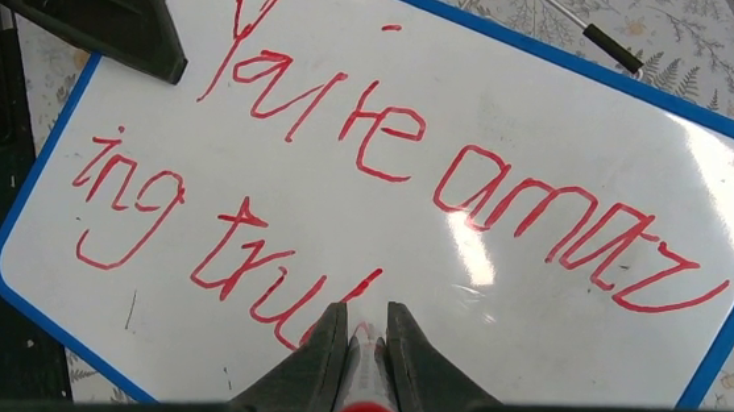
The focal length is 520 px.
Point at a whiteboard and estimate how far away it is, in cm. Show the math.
Pixel: (361, 142)
Endpoints: (66, 111), (715, 371)
Size in pixels = sqrt((715 - 66)**2 + (371 - 111)**2) = 699 px
Actual size ~ 29.4 cm
Depth = focal length * actual size / size in pixels = 520 * 29.4 / 699 = 21.9 cm
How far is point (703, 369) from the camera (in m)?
0.174
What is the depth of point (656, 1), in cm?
53.1
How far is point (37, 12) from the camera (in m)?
0.230
